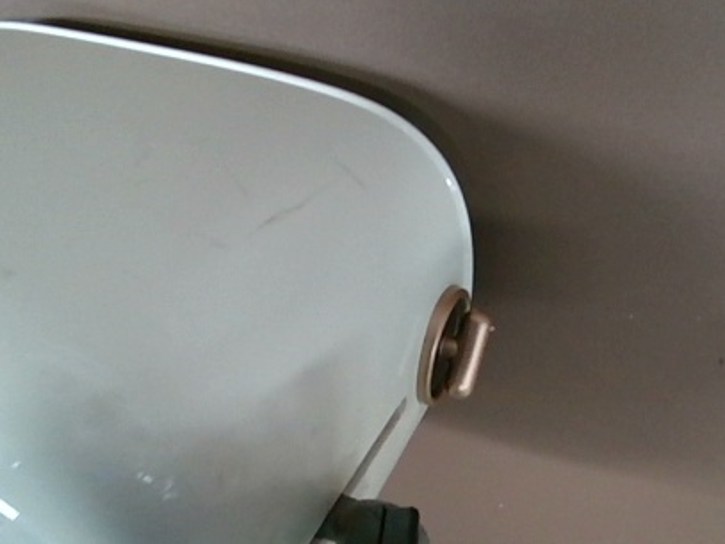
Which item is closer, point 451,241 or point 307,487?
point 307,487

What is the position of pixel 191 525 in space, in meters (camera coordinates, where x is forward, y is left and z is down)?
(0.129, 0.031, 0.047)

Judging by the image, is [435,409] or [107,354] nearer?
[107,354]

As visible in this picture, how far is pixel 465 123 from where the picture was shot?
0.735 ft

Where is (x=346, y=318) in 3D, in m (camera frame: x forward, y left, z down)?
(0.165, 0.003, 0.011)

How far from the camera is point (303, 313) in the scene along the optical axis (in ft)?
0.509

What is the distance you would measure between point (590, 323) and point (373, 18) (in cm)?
12.8

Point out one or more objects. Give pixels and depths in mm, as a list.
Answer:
- toaster button (464, 348): 215 mm

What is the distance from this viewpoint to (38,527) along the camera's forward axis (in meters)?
0.123

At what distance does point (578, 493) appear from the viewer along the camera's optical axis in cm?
28.9

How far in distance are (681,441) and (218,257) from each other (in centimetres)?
19.3

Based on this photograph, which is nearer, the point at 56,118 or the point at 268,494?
the point at 268,494

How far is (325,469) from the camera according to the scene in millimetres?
159

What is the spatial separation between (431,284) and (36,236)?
0.336 feet

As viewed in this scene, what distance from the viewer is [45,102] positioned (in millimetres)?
208

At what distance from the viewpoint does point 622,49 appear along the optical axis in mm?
189

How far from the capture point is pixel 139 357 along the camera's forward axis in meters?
0.132

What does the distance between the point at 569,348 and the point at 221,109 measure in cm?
14.8
